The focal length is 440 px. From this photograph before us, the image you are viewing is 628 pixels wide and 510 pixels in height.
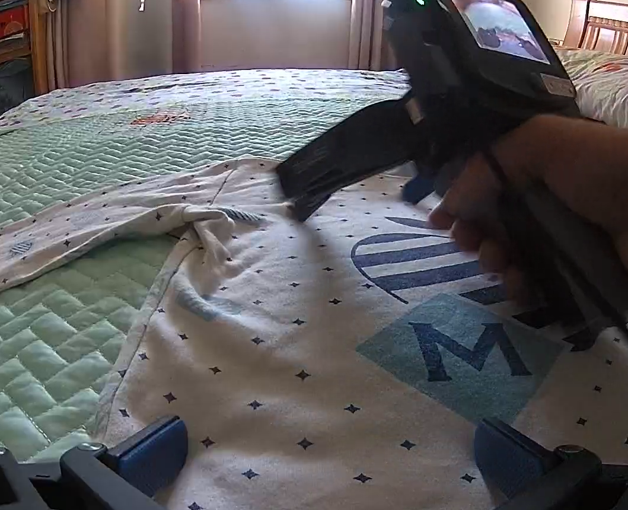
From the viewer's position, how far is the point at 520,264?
0.619 ft

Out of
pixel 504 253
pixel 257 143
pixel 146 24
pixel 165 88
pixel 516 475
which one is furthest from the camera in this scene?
pixel 146 24

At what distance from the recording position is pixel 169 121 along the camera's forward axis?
2.043ft

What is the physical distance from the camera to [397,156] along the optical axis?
198 mm

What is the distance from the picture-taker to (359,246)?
25.4 cm

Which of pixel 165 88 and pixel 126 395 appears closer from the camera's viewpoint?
pixel 126 395

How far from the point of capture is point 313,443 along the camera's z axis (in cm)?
13.3

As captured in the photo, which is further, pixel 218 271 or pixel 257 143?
pixel 257 143

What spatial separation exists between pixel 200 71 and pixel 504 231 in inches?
88.40

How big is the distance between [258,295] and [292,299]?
0.016 meters

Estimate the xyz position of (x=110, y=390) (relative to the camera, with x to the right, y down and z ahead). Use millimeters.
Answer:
(-77, 48, 148)

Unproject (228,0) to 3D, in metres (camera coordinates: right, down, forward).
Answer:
(-0.466, -1.386, 2.083)

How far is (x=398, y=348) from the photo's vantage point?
175 mm

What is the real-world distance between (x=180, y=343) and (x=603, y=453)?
0.171 meters

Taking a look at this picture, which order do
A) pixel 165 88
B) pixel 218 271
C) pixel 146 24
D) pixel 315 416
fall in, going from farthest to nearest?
pixel 146 24 > pixel 165 88 > pixel 218 271 > pixel 315 416

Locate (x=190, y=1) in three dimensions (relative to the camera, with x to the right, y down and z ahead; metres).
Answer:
(-0.639, -1.330, 1.963)

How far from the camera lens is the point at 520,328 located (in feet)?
0.618

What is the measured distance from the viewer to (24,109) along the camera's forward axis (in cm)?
98.5

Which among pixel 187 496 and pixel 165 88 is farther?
pixel 165 88

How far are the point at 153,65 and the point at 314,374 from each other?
7.515 ft

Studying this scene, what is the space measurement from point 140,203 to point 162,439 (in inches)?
9.70

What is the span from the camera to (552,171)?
14.5cm

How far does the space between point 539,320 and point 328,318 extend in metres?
0.104
